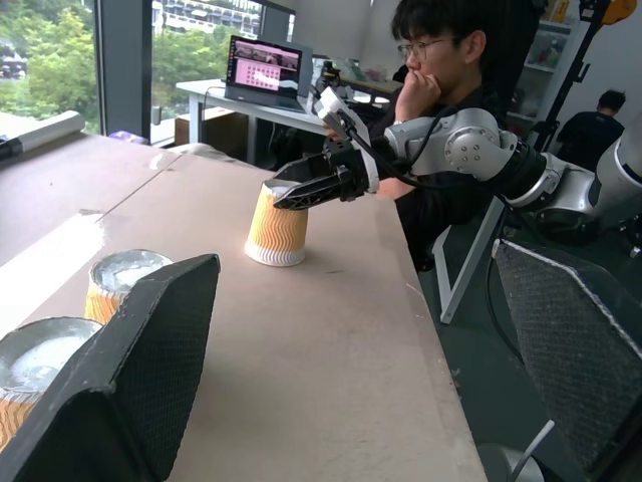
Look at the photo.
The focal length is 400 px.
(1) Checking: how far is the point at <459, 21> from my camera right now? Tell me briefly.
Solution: I'd estimate 757 mm.
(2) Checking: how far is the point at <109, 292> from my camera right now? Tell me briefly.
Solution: I'd estimate 238 mm.
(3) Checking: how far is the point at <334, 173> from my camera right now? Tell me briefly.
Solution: I'd estimate 399 mm.
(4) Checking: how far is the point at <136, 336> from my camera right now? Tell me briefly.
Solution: I'd estimate 62 mm.
